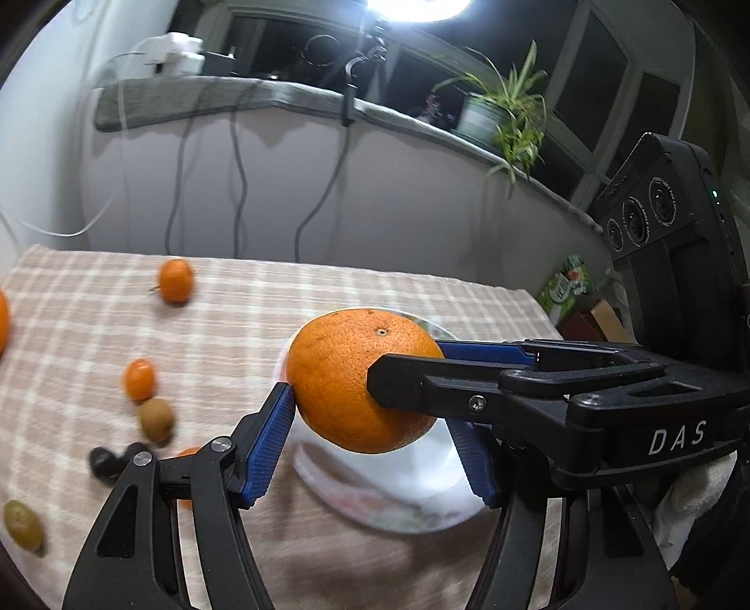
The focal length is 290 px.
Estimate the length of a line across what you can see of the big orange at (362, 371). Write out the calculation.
True size ≈ 6.1 cm
Edges: (354, 452), (370, 308)
Apparent size = √((370 − 354)² + (452 − 308)²) = 145 px
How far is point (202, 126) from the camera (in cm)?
30.6
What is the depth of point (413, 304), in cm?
33.2
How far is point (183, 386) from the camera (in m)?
0.17
